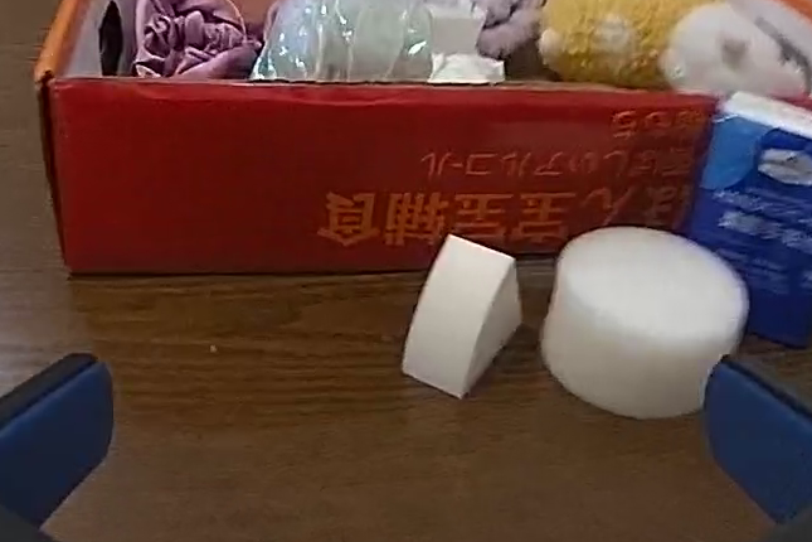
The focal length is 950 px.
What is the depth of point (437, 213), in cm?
29.8
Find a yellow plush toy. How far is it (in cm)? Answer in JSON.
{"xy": [618, 35], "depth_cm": 43.2}
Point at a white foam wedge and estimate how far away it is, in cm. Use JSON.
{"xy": [461, 315], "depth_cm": 25.3}
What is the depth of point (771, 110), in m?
0.275
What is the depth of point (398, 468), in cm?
23.1
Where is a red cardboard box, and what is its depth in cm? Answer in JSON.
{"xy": [366, 180], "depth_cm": 28.6}
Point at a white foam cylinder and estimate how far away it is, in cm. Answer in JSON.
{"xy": [643, 319], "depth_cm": 24.7}
